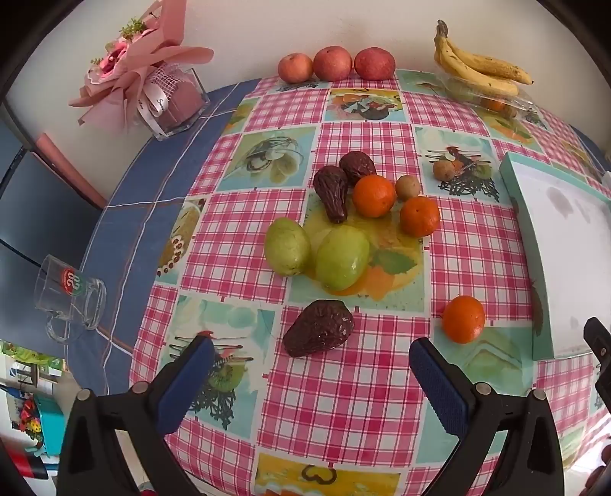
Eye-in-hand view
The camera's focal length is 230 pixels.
1. If objects were handed over in order from the top of the image to the bottom, which of the small brown fruit seen at <408, 187> or the lone orange seen at <463, 319> would be handed over first?
the small brown fruit
2. If the lone orange seen at <463, 319> and the dark avocado exchange spots in this image, where does the lone orange seen at <463, 319> sit relative to the dark avocado, left or right?
left
3. If a laser dot intended for the lone orange seen at <463, 319> fell on the dark avocado, would the dot be off to the left or right of where it should be?
left
4. Is the small brown fruit seen at <408, 187> farther from the right or left edge of the photo?
left
